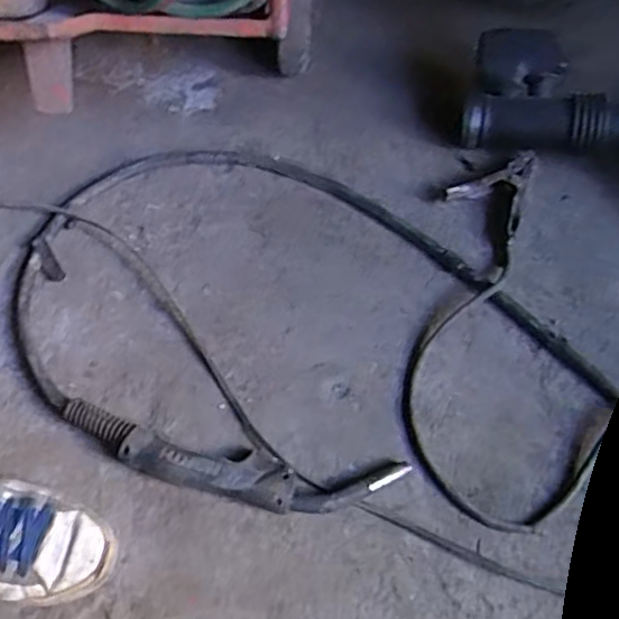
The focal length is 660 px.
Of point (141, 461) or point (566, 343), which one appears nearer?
point (141, 461)

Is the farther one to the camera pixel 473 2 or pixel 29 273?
pixel 473 2

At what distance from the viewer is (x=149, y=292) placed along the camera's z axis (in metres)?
0.818

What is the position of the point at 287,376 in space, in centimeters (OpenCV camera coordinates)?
(-2.5, 7.7, 76.0)

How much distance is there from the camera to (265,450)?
70.8 cm

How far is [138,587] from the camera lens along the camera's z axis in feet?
2.104

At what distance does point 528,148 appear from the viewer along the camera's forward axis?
95.4cm

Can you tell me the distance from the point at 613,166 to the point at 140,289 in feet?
2.220

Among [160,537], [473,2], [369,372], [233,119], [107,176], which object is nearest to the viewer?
[160,537]

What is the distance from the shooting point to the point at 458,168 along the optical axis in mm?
969

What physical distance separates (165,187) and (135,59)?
303 millimetres

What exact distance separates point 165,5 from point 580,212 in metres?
0.620

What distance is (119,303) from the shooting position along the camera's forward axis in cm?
81.3

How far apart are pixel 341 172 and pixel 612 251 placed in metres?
0.389

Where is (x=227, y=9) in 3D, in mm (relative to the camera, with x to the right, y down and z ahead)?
(-94, -342, 750)

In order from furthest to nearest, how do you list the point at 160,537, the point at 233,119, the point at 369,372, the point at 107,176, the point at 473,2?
the point at 473,2, the point at 233,119, the point at 107,176, the point at 369,372, the point at 160,537

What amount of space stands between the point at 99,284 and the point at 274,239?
23.1cm

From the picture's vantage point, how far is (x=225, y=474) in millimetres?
663

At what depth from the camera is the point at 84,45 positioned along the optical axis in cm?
107.8

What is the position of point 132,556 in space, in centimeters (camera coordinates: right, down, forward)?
(-17.6, 24.6, 65.4)

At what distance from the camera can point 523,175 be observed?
931 mm

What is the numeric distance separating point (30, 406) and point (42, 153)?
40.5cm

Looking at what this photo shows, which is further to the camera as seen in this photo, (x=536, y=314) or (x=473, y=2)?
(x=473, y=2)
